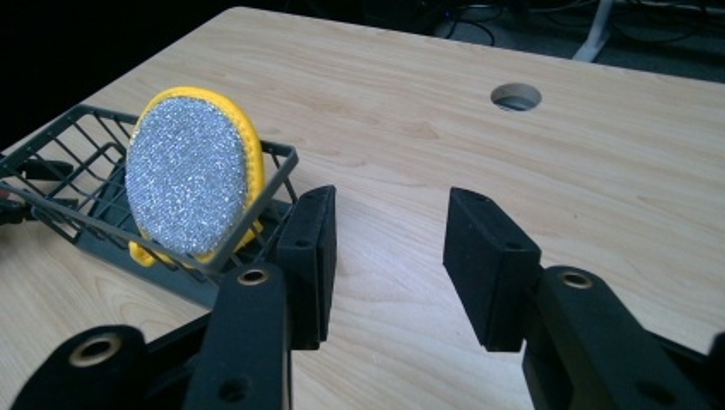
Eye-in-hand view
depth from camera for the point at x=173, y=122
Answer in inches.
About 9.2 in.

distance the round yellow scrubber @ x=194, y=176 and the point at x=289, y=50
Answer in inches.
About 14.4 in.

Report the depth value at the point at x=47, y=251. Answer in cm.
About 35.5 cm.

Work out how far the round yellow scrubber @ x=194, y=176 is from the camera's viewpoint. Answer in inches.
About 9.0 in.

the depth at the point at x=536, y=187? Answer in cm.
About 30.9 cm.

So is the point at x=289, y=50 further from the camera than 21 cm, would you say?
Yes.

